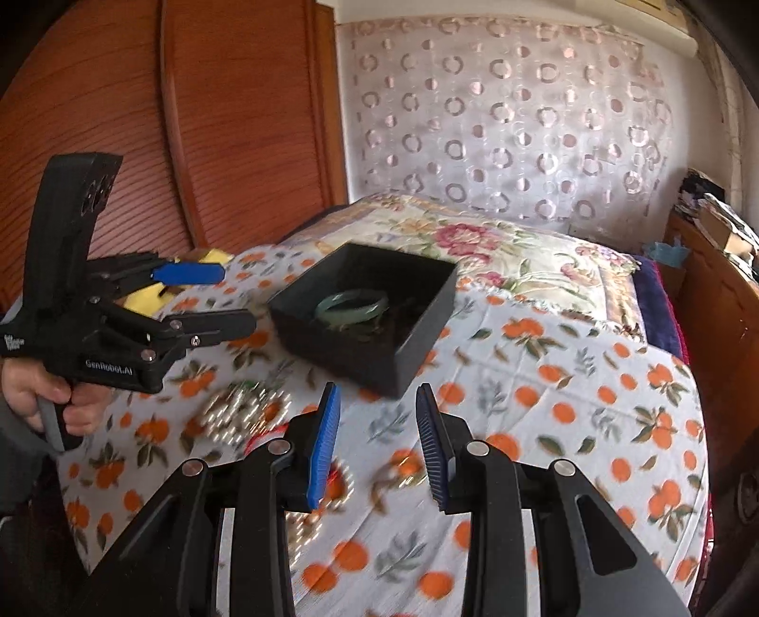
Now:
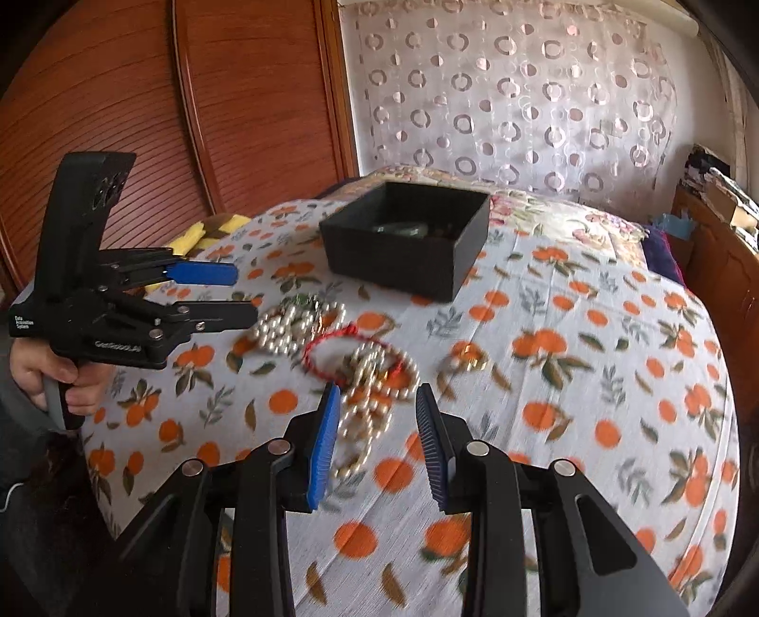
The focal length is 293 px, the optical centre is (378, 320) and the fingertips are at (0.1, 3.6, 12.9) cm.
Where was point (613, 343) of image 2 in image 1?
[576, 445]
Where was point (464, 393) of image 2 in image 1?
[396, 508]
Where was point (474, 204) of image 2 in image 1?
[437, 280]
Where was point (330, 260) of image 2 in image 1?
[280, 340]
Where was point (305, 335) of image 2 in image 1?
[248, 427]
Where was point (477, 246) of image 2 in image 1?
[439, 325]
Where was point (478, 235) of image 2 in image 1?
[440, 315]
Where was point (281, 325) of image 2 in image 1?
[227, 414]
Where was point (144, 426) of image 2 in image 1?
[112, 491]
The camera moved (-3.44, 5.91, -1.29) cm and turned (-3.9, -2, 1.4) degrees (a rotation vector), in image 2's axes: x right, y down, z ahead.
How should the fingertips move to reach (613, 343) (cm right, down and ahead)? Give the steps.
Same point in image 1: (576, 445)
Lens distortion: too large to triangulate
Depth by eye ≈ 17.8 cm
Right of the camera ≈ 18.9 cm
Down from the camera ≈ 1.9 cm
From the fingertips = (right, down, depth) - fingertips = (18.9, 1.9, 17.8) - (0.1, 3.6, 12.9) = (18.8, -1.7, 4.9) cm
Is that point where the fingertips would close? no
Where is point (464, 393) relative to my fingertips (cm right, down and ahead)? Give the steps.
Same point in image 1: (396, 508)
Lens distortion: too large to triangulate
Depth by eye ≈ 17.2 cm
Right of the camera ≈ 5.3 cm
Down from the camera ≈ 4.5 cm
From the fingertips = (right, down, depth) - fingertips = (5.3, 4.5, 17.2) - (0.1, 3.6, 12.9) = (5.2, 0.9, 4.3) cm
Is that point where the fingertips would close? no
